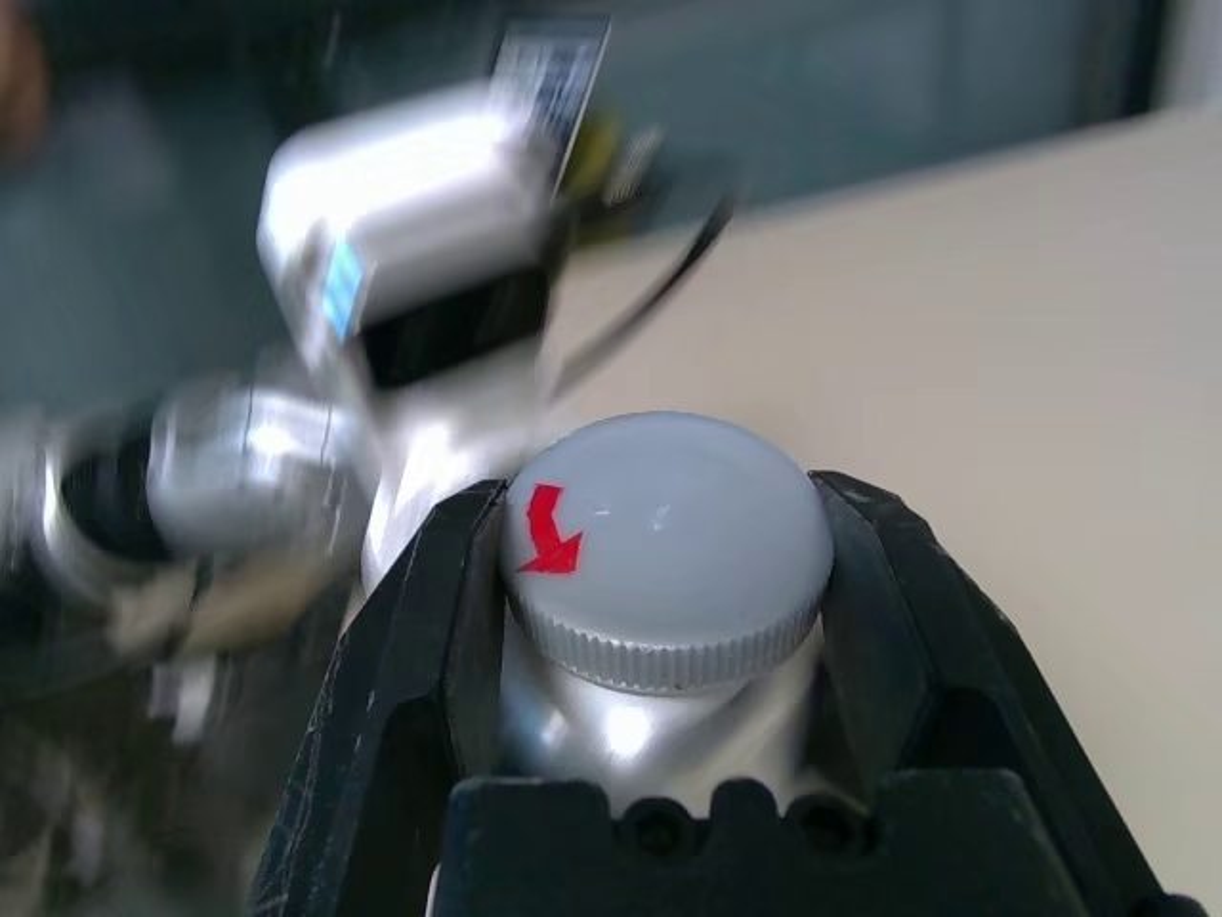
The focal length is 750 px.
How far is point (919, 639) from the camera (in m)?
0.084
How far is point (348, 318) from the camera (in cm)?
14.6
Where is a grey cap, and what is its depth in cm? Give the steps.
Location: (669, 543)
Endpoints: (503, 553), (831, 553)
Size in pixels = 831 - 503 = 328 px
True size: about 4.9 cm
Distance = focal length * true size / size in pixels = 750 * 4.9 / 328 = 11.2 cm
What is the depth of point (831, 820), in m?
0.062
